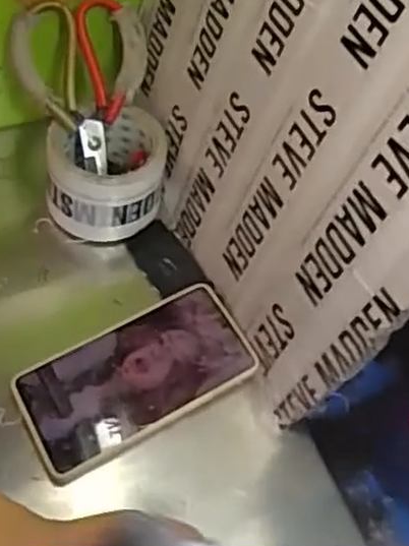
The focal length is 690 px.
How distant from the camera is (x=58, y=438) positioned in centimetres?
48.0

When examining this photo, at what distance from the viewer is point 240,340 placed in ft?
1.755

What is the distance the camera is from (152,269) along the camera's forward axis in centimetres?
57.0

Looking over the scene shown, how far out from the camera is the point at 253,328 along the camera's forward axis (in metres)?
0.526

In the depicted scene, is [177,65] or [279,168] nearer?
[279,168]

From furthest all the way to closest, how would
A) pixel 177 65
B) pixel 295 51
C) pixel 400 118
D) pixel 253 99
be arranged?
pixel 177 65 > pixel 253 99 > pixel 295 51 > pixel 400 118

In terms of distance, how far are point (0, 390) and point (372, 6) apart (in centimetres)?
72.4

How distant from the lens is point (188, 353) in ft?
1.714

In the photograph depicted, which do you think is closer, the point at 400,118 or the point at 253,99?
the point at 400,118

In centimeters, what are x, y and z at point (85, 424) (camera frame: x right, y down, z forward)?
(-8.2, 10.2, 48.6)

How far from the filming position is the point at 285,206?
45.5 centimetres

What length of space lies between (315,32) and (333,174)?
0.274 ft

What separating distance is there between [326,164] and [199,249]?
183 millimetres

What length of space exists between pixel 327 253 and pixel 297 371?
0.099m

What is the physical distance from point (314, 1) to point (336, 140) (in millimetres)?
82

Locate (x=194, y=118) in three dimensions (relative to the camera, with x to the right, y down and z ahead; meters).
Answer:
(-0.007, -0.122, 0.536)

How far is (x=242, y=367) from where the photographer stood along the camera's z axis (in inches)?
20.54

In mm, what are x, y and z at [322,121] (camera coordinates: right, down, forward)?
(69, -89, 405)

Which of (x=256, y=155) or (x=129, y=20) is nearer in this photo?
(x=256, y=155)

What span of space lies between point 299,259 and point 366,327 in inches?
2.60

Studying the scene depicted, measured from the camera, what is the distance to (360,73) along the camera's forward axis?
373 mm

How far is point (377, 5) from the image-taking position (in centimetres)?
35.0

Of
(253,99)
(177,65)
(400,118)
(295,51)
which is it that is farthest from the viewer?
(177,65)
